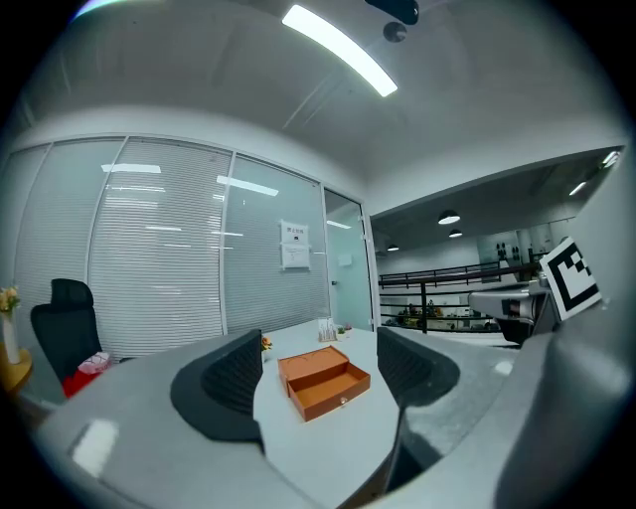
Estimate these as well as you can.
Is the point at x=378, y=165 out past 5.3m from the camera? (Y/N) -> N
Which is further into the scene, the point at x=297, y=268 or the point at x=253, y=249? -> The point at x=297, y=268
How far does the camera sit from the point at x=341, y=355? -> 0.52m
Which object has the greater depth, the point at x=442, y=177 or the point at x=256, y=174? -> The point at x=442, y=177
